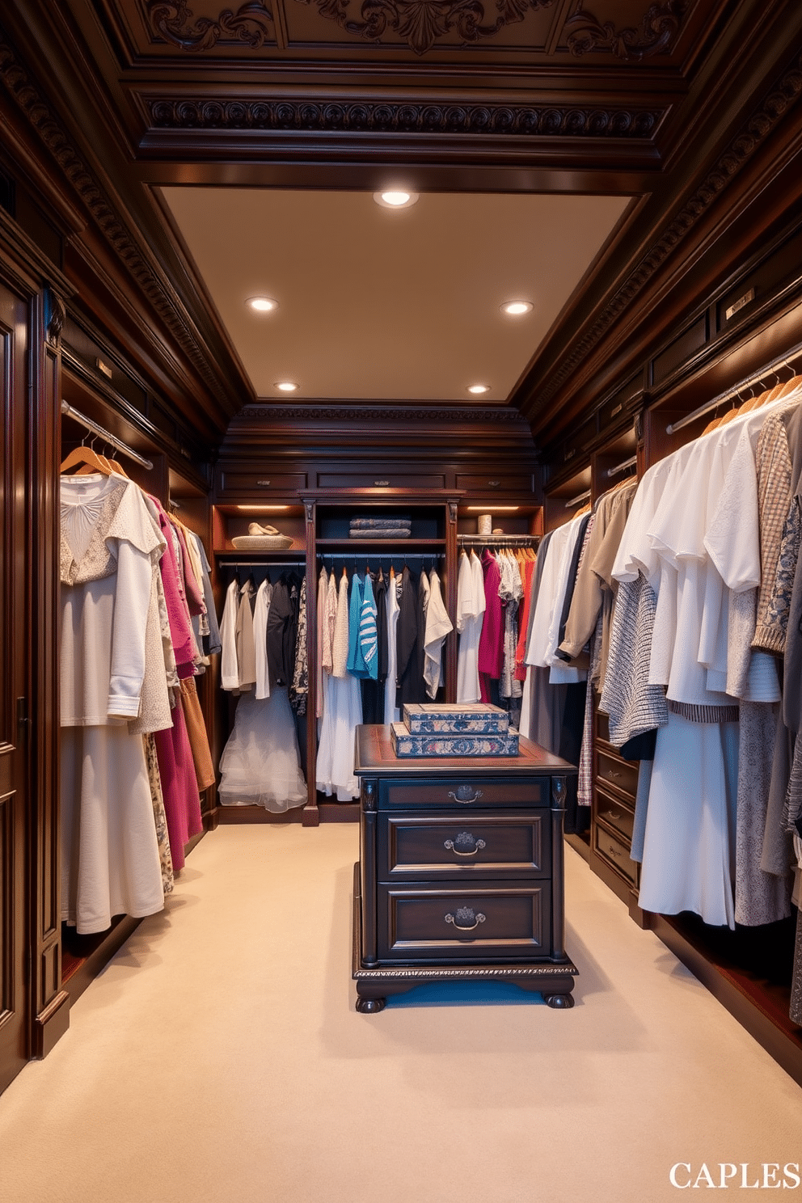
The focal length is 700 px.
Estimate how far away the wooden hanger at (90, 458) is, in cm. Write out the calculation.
Opposite edges: (60, 465), (113, 467)
Physical size ~ 21.0 cm
Size in the image = sqrt((113 - 60)**2 + (467 - 465)**2) = 53 px
Depth = focal length * physical size / size in the image = 700 * 21.0 / 53 = 277.4 cm
